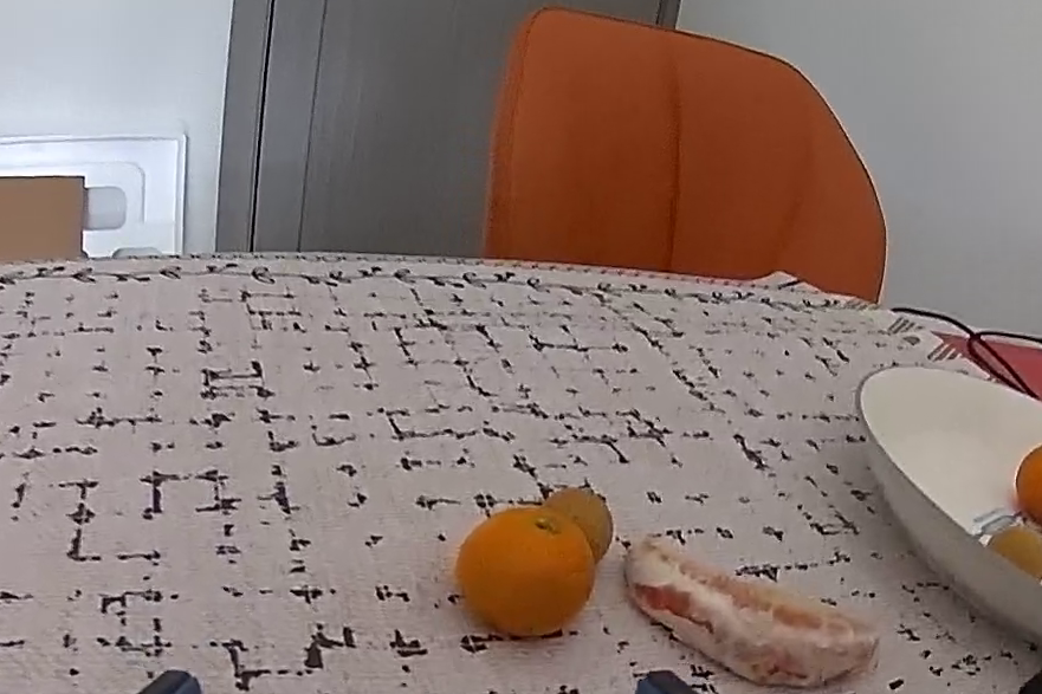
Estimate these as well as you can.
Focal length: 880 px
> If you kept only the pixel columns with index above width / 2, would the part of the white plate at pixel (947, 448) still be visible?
Yes.
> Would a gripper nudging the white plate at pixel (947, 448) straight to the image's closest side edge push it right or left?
Right.
